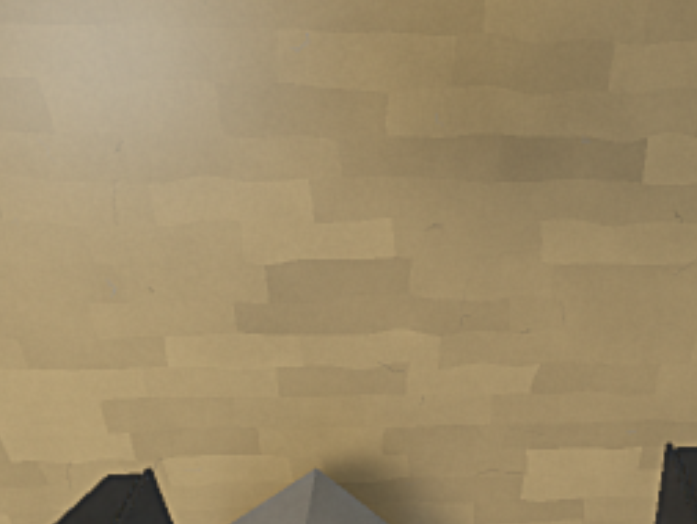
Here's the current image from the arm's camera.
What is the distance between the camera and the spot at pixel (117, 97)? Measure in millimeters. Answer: 169 millimeters
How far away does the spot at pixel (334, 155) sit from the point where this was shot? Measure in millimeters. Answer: 169 millimeters
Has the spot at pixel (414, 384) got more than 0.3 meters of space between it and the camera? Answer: nope
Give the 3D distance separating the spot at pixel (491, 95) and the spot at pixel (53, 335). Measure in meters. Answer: 0.127 meters
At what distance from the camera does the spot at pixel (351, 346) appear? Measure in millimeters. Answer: 193 millimeters
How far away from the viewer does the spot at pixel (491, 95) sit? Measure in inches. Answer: 6.2 inches
